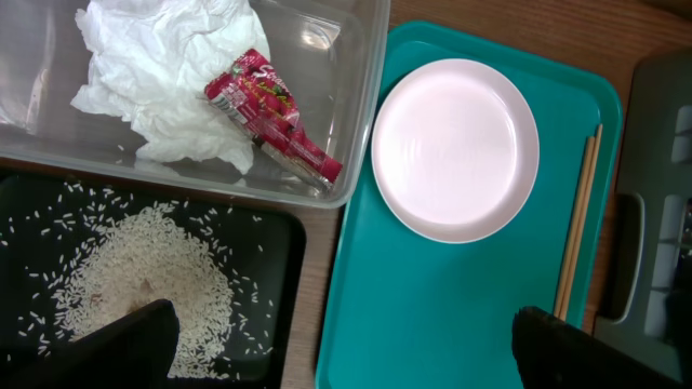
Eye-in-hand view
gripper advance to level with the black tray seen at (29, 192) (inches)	7.7
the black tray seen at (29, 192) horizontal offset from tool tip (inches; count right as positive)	-10.6
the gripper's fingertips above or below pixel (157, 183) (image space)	below
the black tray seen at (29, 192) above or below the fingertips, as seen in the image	above
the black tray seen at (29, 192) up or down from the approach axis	down
